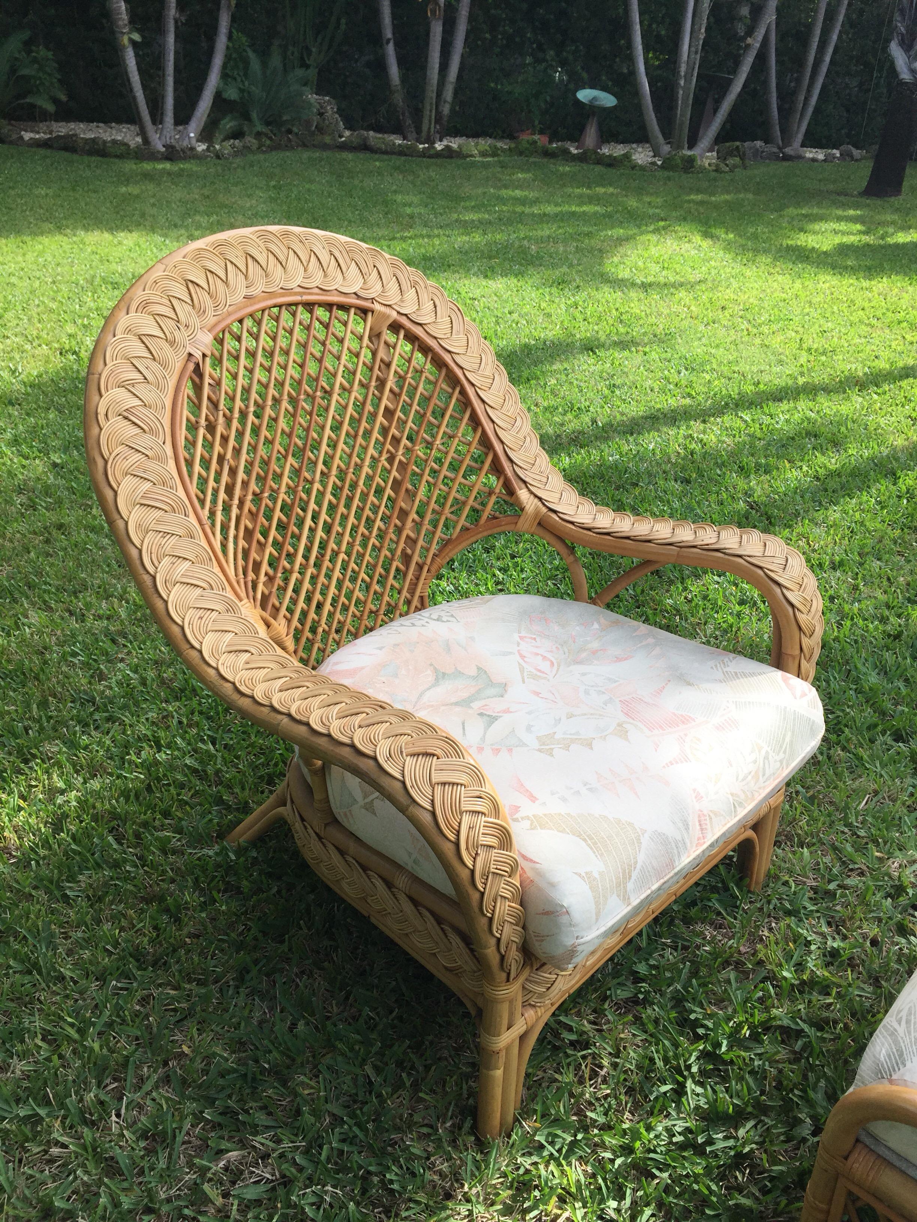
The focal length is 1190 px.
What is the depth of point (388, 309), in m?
1.601
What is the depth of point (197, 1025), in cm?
146.0
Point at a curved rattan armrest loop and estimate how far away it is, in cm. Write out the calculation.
Position in the image: (729, 559)
Opposite edges: (545, 514), (822, 617)
Apparent size = √((822 − 545)² + (617 − 514)²) = 296 px
Actual size ≈ 37.8 cm
Depth = focal length × actual size / apparent size = 1190 × 37.8 / 296 = 152.0 cm
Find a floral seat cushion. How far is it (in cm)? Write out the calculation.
Position in the image: (580, 749)
Opposite edges: (319, 669), (778, 786)
Apparent size = √((778 − 319)² + (786 − 669)²) = 474 px
Actual size ≈ 54.1 cm
Depth = focal length × actual size / apparent size = 1190 × 54.1 / 474 = 135.8 cm
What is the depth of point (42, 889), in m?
1.632
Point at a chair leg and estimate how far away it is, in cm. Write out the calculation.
Position in the image: (499, 1062)
Opposite edges: (492, 1139), (508, 987)
Apparent size = √((508 − 492)² + (1139 − 987)²) = 153 px
Actual size ≈ 16.2 cm
Depth = focal length × actual size / apparent size = 1190 × 16.2 / 153 = 126.0 cm
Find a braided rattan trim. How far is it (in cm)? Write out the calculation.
Position in the image: (194, 565)
Opposite edges: (176, 259), (513, 974)
Apparent size = √((513 − 176)² + (974 − 259)²) = 790 px
Actual size ≈ 87.5 cm
Depth = focal length × actual size / apparent size = 1190 × 87.5 / 790 = 131.8 cm
